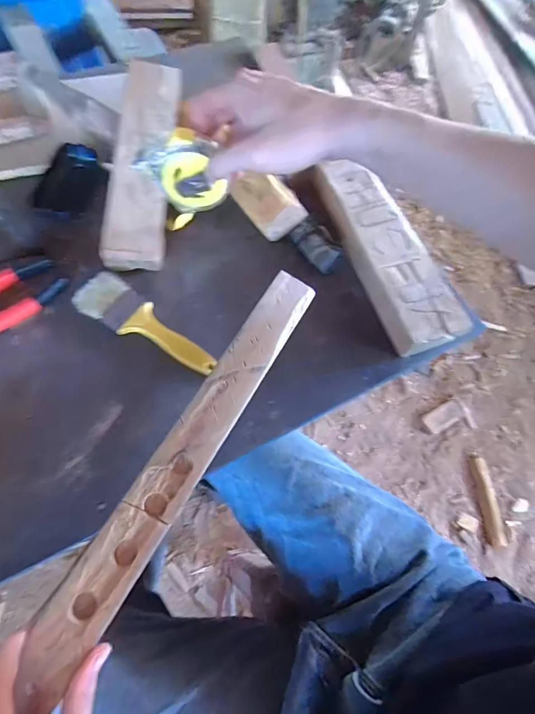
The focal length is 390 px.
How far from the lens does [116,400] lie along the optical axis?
380 millimetres

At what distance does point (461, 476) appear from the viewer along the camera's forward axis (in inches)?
42.80

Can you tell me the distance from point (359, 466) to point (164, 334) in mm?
873

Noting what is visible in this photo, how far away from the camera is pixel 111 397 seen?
0.38m

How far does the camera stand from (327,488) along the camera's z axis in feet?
1.60

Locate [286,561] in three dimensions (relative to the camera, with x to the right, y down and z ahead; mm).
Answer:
(24, 259, 488)

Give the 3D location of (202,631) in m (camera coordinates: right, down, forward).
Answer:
(-0.084, 0.353, 0.499)

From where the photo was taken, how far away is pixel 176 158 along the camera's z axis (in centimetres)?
33.1

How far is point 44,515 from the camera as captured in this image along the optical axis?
33.3cm

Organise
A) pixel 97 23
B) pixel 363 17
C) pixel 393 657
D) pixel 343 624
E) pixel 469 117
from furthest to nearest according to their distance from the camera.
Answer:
pixel 469 117, pixel 363 17, pixel 97 23, pixel 343 624, pixel 393 657

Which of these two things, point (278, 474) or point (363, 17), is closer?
point (278, 474)

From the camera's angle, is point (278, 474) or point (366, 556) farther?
point (278, 474)

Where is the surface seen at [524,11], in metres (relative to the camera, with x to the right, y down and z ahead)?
(1.264, -1.702, 1.904)

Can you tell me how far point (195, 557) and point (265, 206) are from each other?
2.803ft

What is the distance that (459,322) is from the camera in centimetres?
40.2

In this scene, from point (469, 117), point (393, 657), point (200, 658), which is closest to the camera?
point (393, 657)

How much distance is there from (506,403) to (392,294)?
1.00 meters

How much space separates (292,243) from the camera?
46.4 centimetres

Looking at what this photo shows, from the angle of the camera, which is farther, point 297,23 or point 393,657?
point 297,23

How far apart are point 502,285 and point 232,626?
1.43 metres

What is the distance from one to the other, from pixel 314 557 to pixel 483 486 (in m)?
0.83

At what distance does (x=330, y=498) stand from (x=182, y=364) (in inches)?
9.83

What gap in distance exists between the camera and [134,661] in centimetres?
46.9
